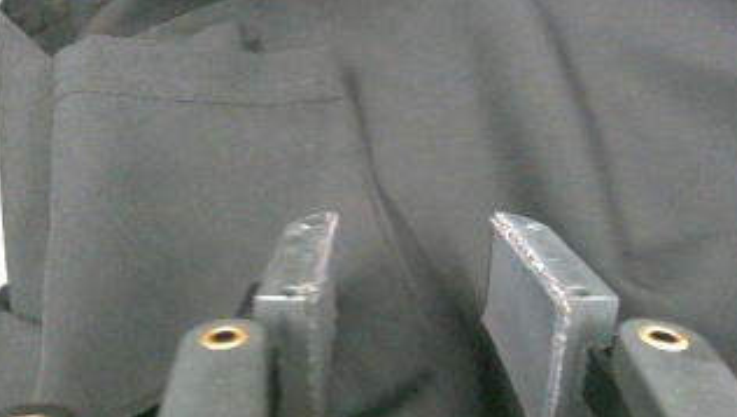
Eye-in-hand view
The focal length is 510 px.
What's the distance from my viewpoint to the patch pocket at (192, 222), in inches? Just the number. 7.9
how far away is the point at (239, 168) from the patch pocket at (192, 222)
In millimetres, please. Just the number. 30
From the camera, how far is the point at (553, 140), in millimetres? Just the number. 195
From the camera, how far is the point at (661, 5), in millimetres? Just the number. 194
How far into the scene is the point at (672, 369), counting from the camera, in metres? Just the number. 0.065
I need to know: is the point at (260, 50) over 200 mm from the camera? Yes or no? yes
